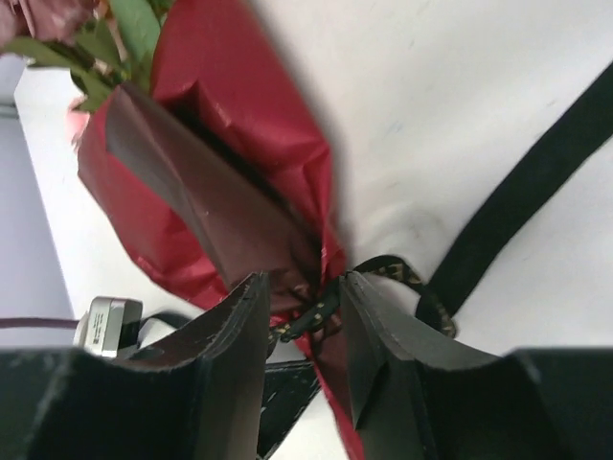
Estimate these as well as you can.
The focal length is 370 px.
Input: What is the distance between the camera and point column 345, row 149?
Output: approximately 26.9 cm
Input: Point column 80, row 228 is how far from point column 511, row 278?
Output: approximately 55.5 cm
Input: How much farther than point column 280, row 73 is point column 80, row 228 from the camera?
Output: approximately 30.3 cm
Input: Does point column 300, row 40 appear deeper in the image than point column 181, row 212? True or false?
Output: true
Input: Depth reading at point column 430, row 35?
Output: approximately 23.3 cm
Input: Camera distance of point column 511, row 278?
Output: approximately 22.0 cm
